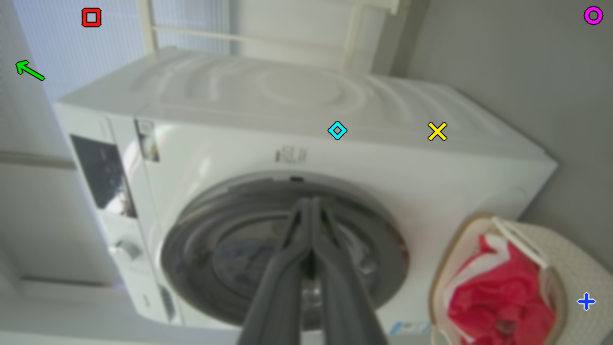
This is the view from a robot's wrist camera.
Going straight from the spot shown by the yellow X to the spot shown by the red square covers 139.8cm.
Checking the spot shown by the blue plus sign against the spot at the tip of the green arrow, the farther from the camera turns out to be the spot at the tip of the green arrow.
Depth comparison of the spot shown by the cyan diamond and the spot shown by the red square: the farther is the spot shown by the red square.
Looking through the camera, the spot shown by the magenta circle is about 41.7cm away.
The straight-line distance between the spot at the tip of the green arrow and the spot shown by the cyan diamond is 155.9cm.
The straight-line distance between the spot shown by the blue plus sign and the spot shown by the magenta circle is 43.4cm.
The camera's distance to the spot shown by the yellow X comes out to 48.9cm.
